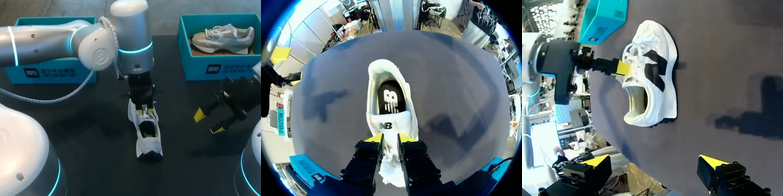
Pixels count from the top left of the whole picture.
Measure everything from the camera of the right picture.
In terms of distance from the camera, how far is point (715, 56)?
219mm

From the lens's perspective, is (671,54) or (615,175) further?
(615,175)

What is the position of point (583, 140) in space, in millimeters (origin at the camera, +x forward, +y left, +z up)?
(3863, 2671, -1542)

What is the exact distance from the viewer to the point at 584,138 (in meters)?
3.818

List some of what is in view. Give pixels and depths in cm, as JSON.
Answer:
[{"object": "shoe", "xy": [661, 87], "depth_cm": 27.0}]

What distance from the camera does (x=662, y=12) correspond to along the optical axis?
308 mm

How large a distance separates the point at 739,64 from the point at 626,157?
58.6 cm

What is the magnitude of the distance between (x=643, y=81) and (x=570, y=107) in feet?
10.981

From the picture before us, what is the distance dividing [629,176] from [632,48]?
9.238ft

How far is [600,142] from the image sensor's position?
3.657 m

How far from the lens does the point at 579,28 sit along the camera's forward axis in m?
4.998

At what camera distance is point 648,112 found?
25.5 cm

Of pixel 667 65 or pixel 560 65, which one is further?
pixel 667 65

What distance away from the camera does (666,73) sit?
0.283 meters

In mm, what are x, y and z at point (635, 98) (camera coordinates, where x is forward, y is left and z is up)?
(300, 42, -1)

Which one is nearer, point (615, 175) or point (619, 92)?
point (619, 92)

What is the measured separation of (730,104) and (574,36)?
8189mm

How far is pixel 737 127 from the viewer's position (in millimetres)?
193
